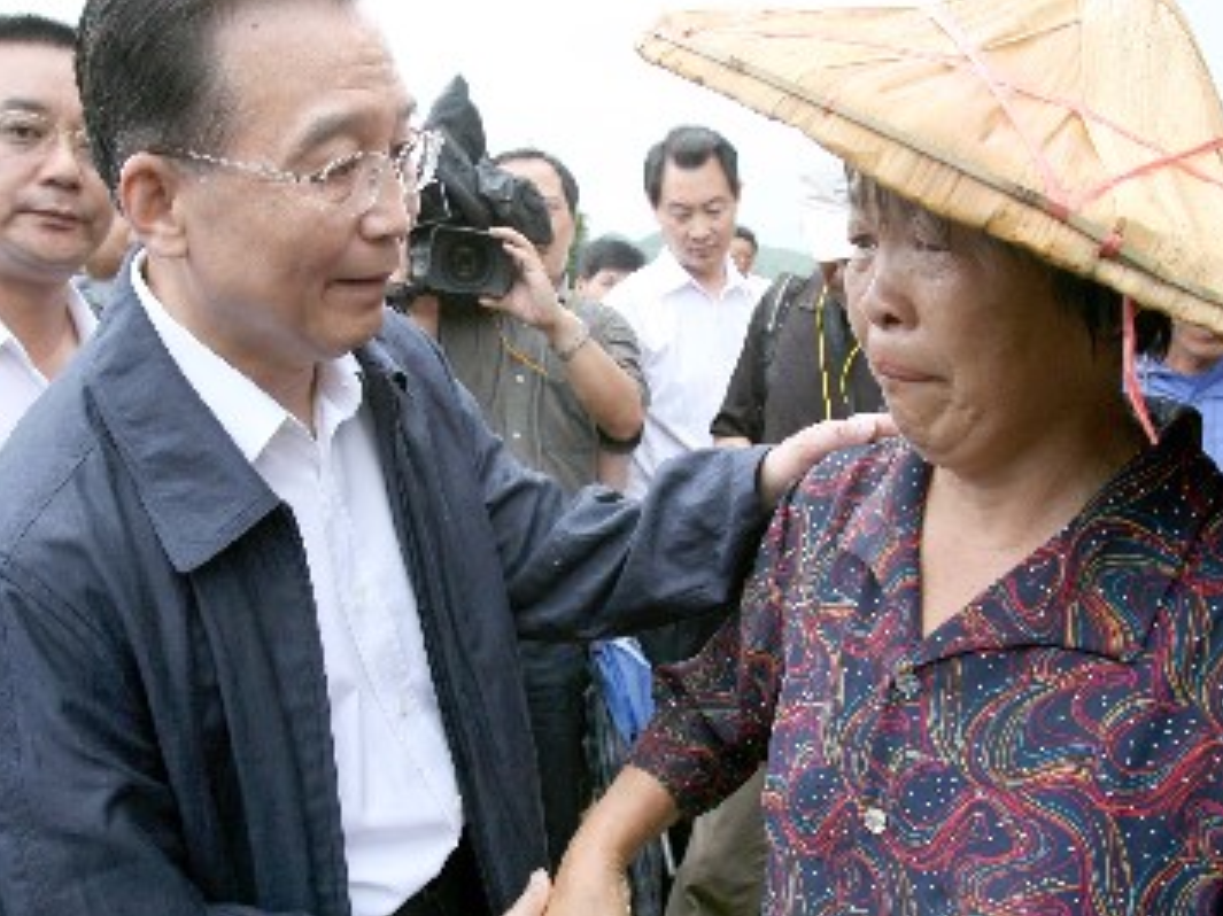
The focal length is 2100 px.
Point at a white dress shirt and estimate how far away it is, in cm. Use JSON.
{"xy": [349, 614], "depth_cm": 134.8}
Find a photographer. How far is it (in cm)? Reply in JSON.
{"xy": [528, 377], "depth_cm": 238.1}
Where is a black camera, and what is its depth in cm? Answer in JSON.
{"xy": [470, 211], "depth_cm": 225.7}
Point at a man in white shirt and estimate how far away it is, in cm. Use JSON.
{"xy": [687, 294], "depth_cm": 293.1}
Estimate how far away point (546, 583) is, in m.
1.454
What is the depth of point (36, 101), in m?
1.721
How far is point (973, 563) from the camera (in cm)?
124.6
